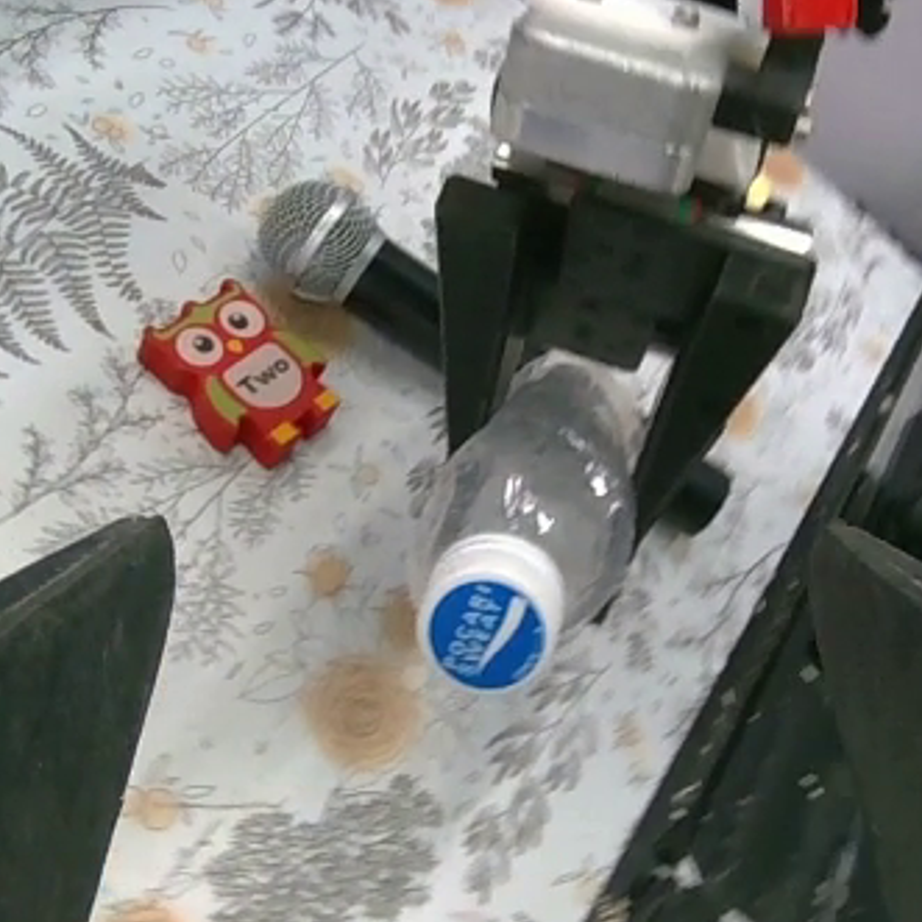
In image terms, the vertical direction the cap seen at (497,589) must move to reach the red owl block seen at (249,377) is up.
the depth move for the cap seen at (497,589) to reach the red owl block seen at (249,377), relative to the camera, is farther
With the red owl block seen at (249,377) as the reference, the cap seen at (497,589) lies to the right in the picture.
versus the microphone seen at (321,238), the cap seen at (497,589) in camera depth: closer
